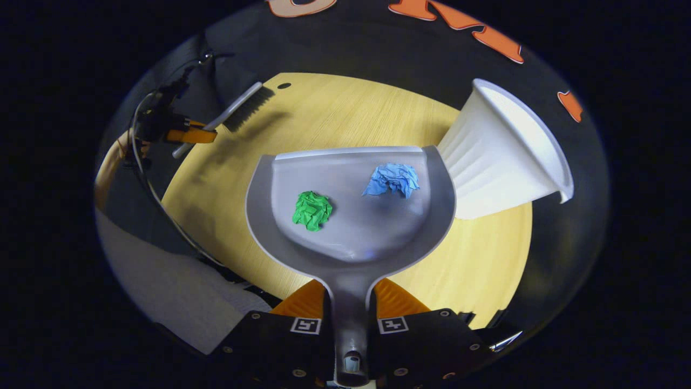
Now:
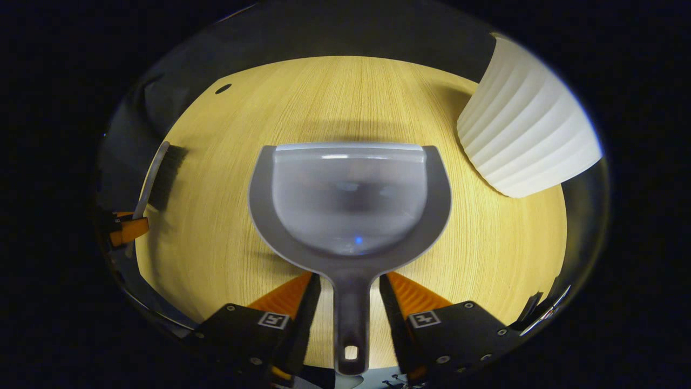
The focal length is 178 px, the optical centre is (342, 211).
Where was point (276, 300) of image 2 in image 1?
on the gripper
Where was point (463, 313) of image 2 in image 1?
on the gripper
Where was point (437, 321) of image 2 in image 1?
on the gripper
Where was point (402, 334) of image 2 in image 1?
on the gripper
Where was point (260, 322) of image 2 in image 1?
on the gripper
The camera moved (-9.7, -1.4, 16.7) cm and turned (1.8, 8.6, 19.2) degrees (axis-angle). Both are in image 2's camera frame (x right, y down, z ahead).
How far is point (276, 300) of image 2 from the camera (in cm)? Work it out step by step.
In image 1: it moves with the camera, so can't triangulate
Estimated depth ≈ 8.8 cm
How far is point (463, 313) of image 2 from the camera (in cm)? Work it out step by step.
In image 1: it moves with the camera, so can't triangulate
Estimated depth ≈ 5.7 cm
